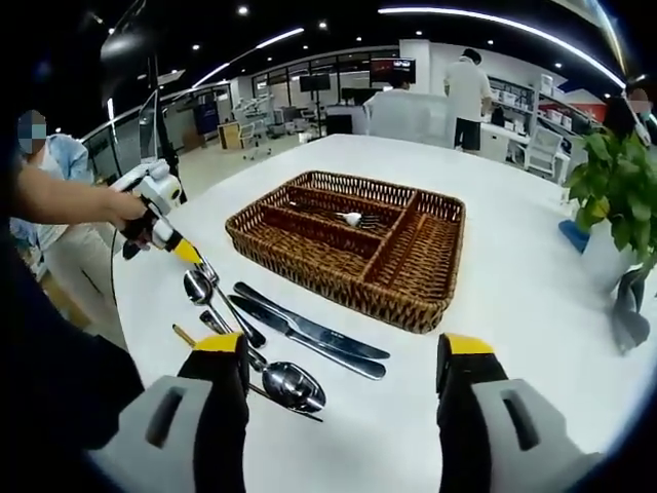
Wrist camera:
The vector from the surface at (252, 335) to the surface at (393, 181) has a length of 48cm.
Seen from the camera, the surface at (174, 189) lies at a depth of 29cm.
Looking at the surface at (252, 335) and the surface at (291, 111), the one further back is the surface at (291, 111).
